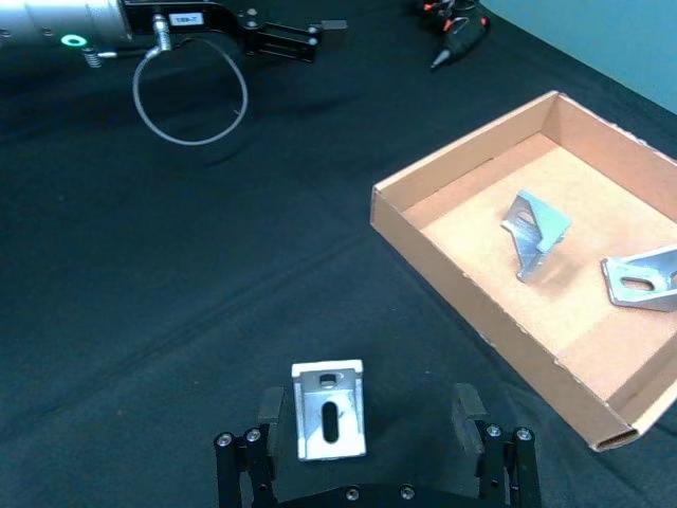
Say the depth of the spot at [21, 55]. Around 42.1 cm
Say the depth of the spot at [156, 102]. Around 38.9 cm
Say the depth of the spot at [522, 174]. Around 34.6 cm
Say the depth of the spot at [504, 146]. Around 35.5 cm
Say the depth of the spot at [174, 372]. Around 24.6 cm
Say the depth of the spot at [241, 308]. Around 27.1 cm
